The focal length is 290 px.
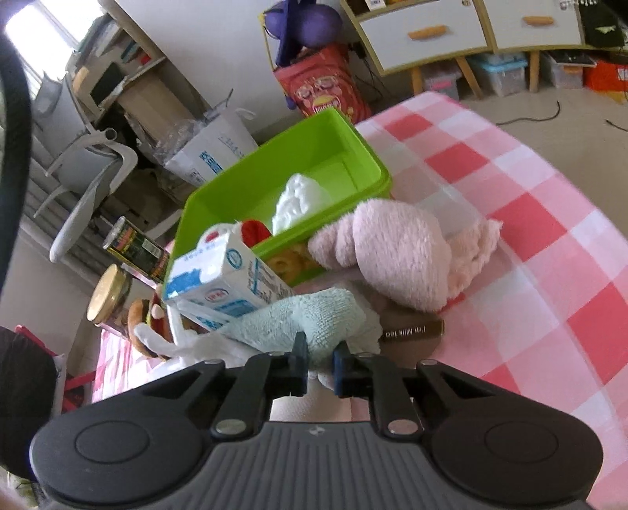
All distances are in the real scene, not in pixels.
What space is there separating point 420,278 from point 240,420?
14.4 cm

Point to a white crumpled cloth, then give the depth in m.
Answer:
[298,198], 0.229 m

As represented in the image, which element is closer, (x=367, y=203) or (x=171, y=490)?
(x=171, y=490)

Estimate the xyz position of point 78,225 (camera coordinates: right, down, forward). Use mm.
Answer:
(-874, -172, 800)

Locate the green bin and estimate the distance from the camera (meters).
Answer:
(251,196), 0.404 meters

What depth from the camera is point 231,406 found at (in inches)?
2.49

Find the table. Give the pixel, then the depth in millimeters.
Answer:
(530, 220), 189 millimeters

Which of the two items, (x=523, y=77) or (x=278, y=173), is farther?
(x=523, y=77)

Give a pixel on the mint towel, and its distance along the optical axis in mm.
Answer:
[310,318], 131 mm

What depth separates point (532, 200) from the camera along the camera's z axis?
19.5 cm

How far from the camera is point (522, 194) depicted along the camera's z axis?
0.668 feet

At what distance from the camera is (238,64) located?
3.185ft

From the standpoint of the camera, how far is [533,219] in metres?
0.19

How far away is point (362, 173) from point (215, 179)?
0.665ft

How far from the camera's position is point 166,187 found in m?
1.28

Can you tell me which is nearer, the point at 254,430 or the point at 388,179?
the point at 254,430

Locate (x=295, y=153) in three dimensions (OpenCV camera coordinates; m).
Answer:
(-0.028, -0.160, 0.369)

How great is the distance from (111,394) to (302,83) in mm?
993

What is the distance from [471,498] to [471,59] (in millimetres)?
1100

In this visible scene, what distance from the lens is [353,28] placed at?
2.550 ft

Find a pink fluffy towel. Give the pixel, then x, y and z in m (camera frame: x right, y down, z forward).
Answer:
(400, 251), at (0.053, -0.013, 0.179)

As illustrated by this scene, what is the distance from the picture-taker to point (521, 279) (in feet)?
0.56
